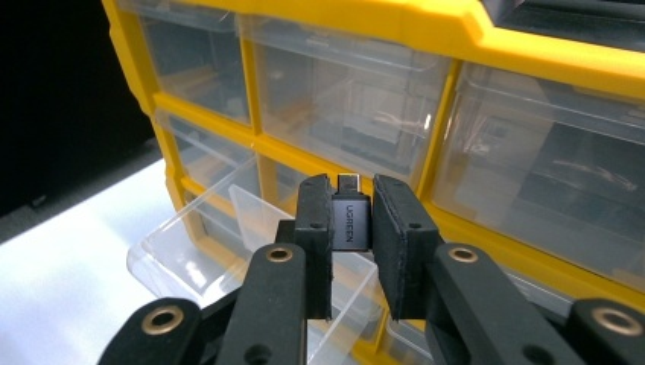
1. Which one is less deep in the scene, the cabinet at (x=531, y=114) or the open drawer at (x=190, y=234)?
cabinet
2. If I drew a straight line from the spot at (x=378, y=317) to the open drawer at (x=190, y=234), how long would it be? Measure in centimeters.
15.6
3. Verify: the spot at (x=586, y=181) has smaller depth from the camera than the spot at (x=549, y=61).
no
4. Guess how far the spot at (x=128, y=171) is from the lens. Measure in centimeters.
139.8
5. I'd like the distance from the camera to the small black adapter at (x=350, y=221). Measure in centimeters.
10.6
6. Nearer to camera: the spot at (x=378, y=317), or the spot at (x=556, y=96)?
spot at (x=556, y=96)
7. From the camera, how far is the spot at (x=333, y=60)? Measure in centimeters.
15.4
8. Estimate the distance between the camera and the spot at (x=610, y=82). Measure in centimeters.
10.1
